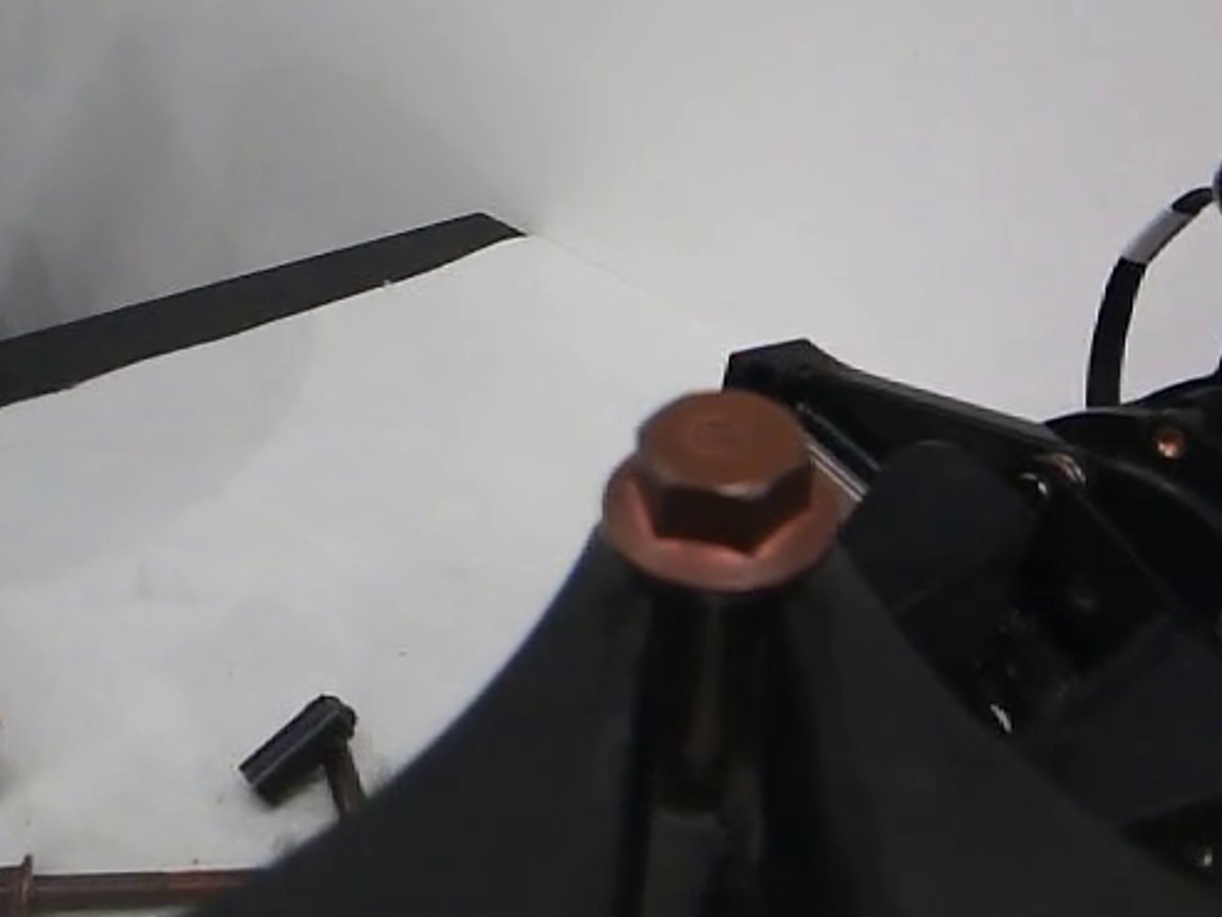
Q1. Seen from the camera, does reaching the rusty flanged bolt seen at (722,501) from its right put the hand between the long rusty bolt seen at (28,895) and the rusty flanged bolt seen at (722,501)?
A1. no

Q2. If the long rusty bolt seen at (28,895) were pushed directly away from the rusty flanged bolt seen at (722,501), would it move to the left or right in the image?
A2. left

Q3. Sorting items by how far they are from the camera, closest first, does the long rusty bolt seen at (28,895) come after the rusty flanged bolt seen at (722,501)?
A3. yes

